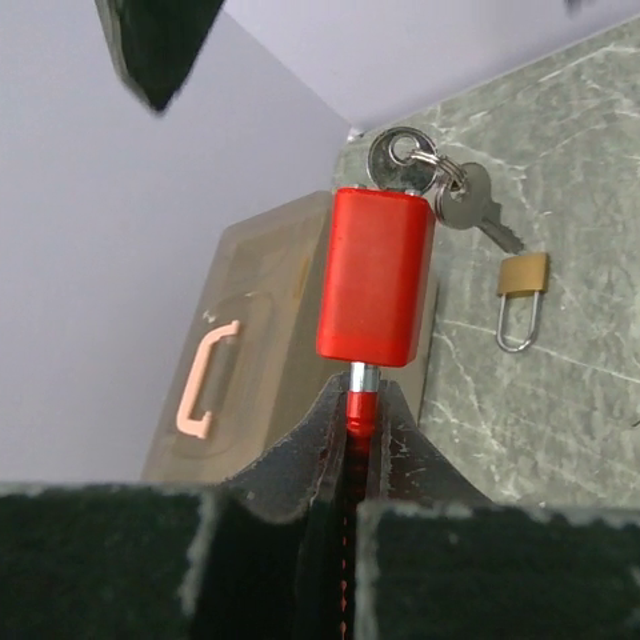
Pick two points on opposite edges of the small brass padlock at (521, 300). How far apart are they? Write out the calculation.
Physical size ≈ 11.2 cm
Edge pixels: (518, 353), (524, 254)
Size in pixels = √((524 - 518)² + (353 - 254)²) = 99 px
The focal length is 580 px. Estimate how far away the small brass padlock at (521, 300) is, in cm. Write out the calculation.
Distance from the camera = focal length × physical size / size in pixels = 580 × 11.2 / 99 = 65.6 cm
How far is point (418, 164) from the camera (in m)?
0.113
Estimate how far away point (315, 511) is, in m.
0.067
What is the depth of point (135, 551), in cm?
3.2
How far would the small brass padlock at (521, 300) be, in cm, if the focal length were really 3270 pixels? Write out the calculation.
Distance from the camera = focal length × physical size / size in pixels = 3270 × 11.2 / 99 = 369.9 cm
